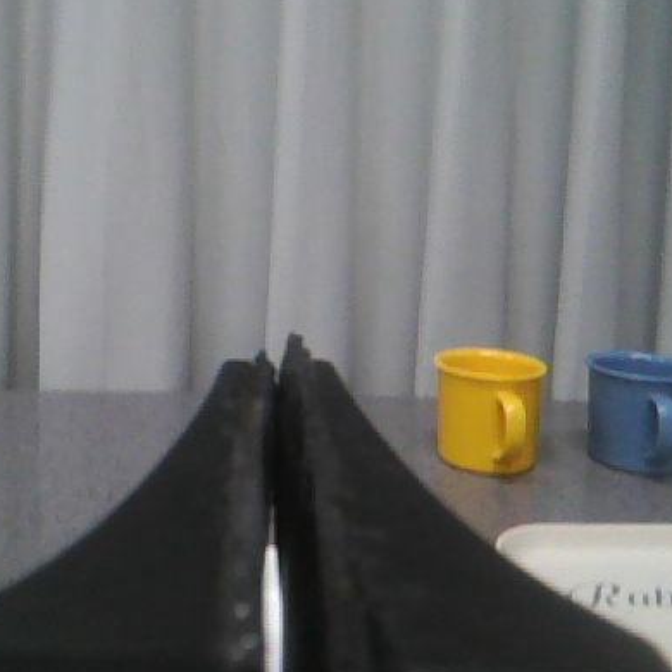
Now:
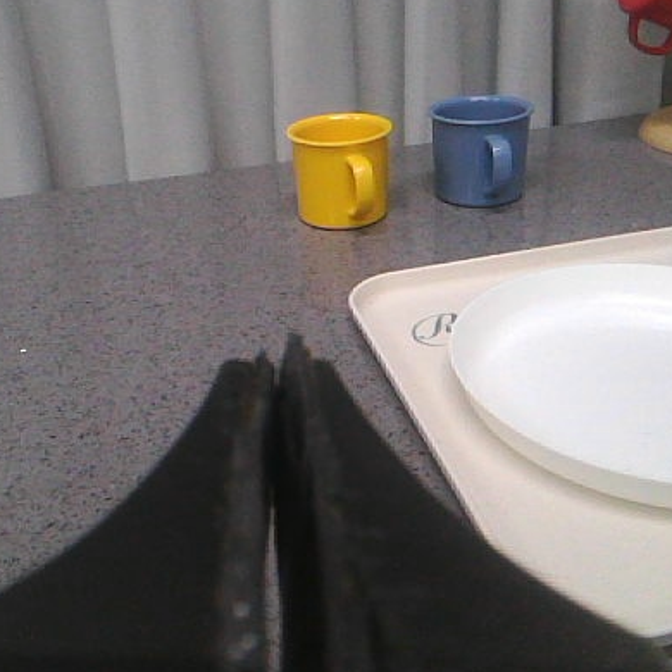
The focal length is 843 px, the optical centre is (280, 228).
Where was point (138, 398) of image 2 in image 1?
hidden
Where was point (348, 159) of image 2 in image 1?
[499, 395]
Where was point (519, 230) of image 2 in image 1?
out of view
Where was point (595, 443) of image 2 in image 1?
out of view
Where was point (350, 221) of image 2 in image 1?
[495, 465]
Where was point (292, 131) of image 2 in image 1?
[440, 359]
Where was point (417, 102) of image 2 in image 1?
[569, 354]
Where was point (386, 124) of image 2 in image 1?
[541, 367]
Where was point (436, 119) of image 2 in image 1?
[595, 370]
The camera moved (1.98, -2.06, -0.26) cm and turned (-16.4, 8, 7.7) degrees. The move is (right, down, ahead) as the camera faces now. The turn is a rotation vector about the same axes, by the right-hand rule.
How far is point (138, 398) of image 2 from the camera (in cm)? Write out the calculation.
In image 1: hidden, so can't triangulate
Depth ~ 43.6 cm
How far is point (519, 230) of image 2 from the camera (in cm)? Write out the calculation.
In image 1: out of view, so can't triangulate
Depth ~ 60.2 cm
